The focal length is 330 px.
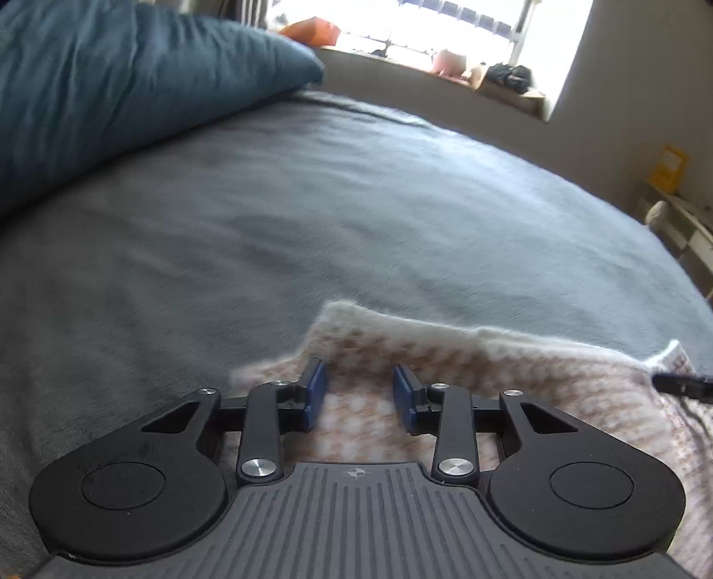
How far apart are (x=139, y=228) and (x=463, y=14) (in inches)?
91.54

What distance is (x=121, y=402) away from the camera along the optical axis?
0.464 ft

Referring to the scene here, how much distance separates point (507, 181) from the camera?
0.605 meters

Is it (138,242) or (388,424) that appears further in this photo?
(138,242)

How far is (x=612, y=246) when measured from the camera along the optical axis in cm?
53.7

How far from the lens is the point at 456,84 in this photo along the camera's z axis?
4.204 feet

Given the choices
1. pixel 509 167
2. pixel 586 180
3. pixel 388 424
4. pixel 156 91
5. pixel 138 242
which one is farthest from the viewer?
pixel 586 180

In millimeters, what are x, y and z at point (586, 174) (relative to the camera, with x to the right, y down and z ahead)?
(1216, -626, 1381)

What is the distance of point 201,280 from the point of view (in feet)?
0.731

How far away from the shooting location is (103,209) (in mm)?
250

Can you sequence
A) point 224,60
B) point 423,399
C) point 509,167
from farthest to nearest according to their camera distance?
point 509,167 > point 224,60 > point 423,399

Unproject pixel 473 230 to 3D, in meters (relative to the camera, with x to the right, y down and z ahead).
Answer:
(0.140, -0.075, 0.382)

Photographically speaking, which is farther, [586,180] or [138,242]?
[586,180]

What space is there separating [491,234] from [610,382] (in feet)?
0.868

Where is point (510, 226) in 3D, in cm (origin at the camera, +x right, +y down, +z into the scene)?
(21.6, -9.3, 42.8)

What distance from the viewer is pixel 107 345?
0.531 feet

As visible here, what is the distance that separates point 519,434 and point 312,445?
91 millimetres

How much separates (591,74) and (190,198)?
1.832 meters

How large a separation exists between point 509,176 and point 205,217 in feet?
2.052

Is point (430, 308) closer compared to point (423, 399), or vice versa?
point (423, 399)

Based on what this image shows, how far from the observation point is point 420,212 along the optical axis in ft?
1.260

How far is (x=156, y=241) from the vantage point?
23.9 centimetres

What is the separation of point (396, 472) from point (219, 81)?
0.542 meters
